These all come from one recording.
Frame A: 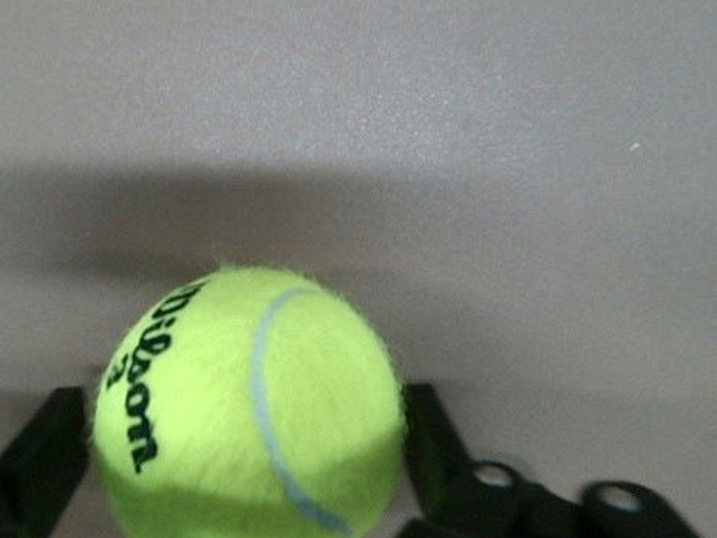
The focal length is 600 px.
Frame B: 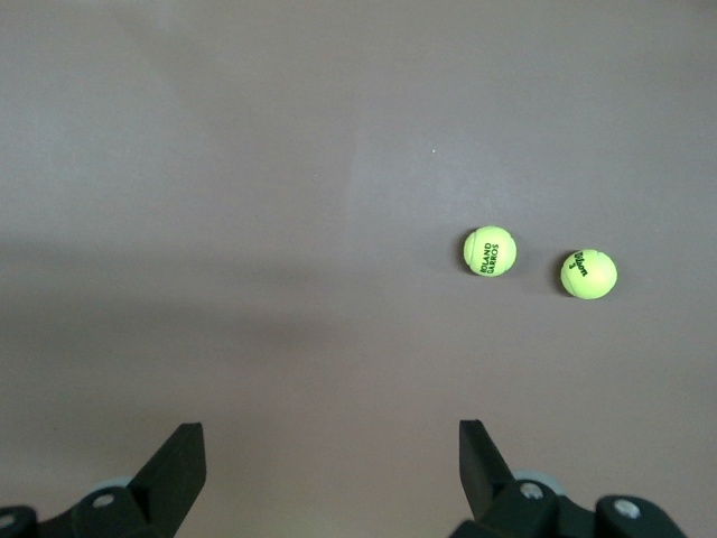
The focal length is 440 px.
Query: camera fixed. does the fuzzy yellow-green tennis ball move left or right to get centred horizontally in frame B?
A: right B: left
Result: B
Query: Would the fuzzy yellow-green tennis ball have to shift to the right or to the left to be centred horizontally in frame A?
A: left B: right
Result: B
